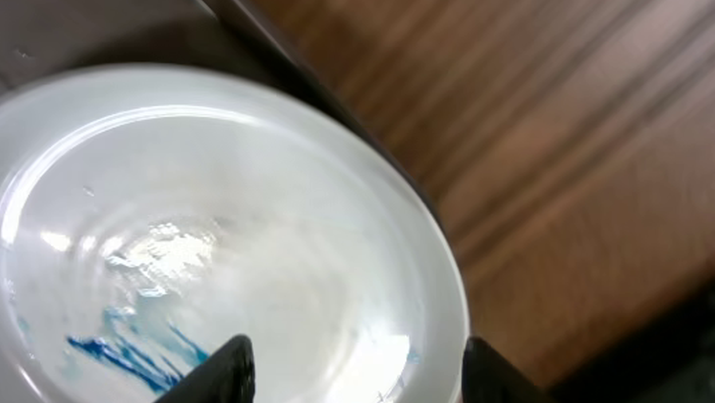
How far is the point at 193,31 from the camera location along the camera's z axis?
0.13m

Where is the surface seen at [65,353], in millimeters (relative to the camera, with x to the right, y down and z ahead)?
(-116, 60, 172)

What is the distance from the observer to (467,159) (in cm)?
15.2

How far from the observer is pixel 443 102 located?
0.467ft

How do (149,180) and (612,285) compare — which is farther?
(612,285)

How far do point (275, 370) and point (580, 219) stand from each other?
13.2 centimetres

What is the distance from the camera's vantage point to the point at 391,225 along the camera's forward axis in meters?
0.14

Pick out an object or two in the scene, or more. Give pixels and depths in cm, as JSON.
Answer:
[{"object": "blue-smeared plate", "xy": [201, 225], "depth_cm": 14.7}]

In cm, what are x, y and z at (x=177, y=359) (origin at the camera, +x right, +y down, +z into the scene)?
(-7.1, 6.2, 17.2)

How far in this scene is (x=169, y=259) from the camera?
6.03 inches

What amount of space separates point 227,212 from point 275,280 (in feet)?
0.10

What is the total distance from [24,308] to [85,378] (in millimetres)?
38

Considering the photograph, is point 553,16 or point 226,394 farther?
point 553,16

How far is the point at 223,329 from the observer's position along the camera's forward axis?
0.17 m

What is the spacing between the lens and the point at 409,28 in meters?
0.13

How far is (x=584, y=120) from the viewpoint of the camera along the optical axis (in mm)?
147

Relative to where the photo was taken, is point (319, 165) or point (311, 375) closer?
point (319, 165)

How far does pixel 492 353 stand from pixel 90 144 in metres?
0.13
